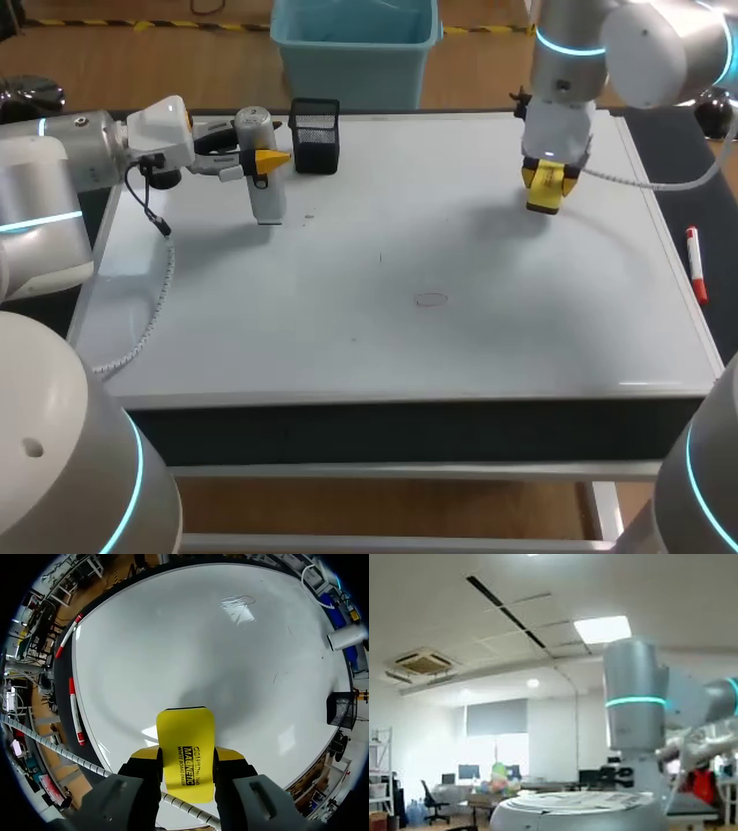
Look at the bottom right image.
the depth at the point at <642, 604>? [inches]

It's 113.2 in away.

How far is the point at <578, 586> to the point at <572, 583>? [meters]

They're about 0.075 m apart.

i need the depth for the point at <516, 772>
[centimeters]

The point at <516, 772> sits about 500.3 cm away.

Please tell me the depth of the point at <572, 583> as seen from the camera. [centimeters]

Approximately 261.7 cm.

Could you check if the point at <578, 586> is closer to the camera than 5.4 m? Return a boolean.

True

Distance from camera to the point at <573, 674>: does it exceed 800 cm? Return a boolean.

False

